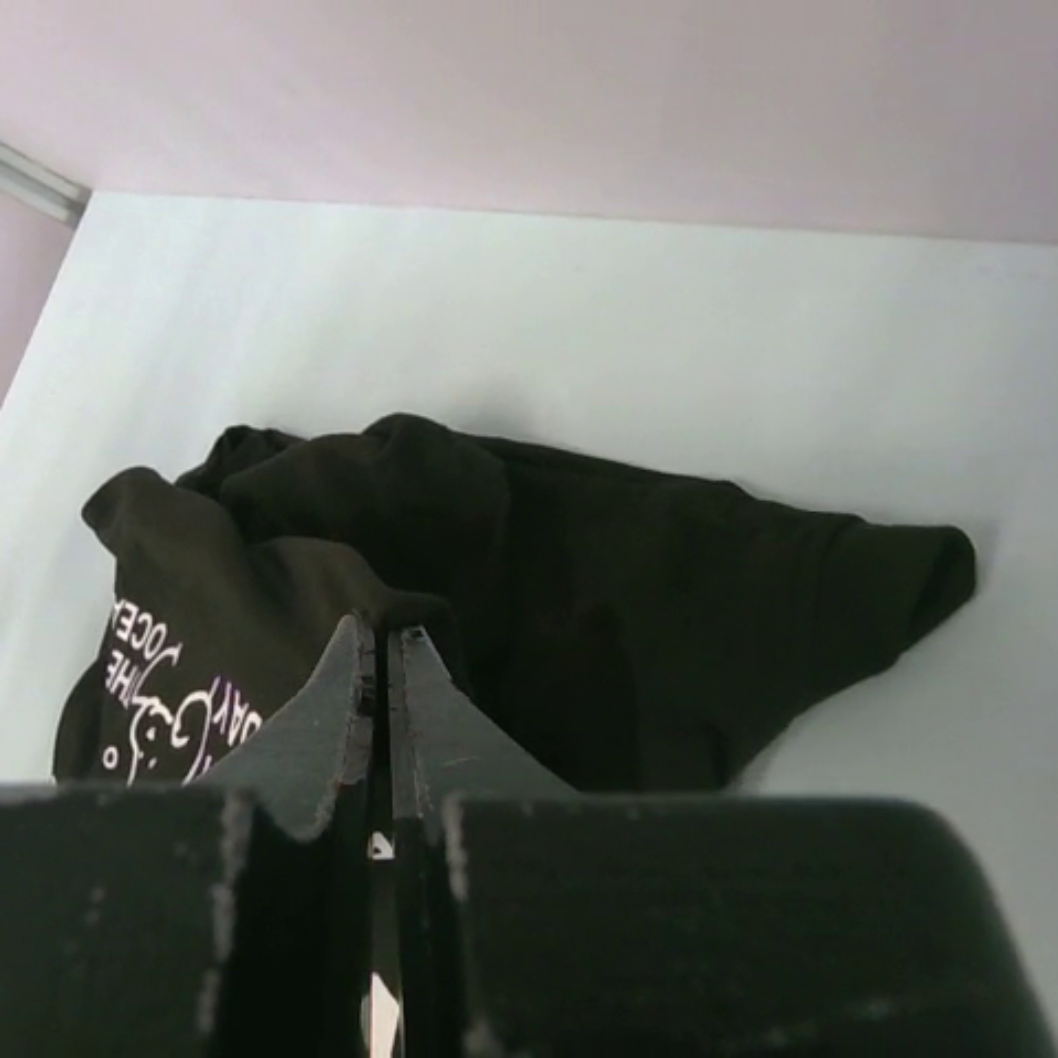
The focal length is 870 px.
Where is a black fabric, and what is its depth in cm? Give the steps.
Position in the image: (642, 622)
Edge pixels: (120, 591), (946, 615)
Apparent size = sqrt((946 - 120)^2 + (615 - 591)^2) = 826 px
True size ≈ 19.7 cm
Depth = focal length * true size / apparent size = 870 * 19.7 / 826 = 20.7 cm
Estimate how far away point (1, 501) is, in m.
0.621
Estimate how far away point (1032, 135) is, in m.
0.153
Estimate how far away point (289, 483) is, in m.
0.226
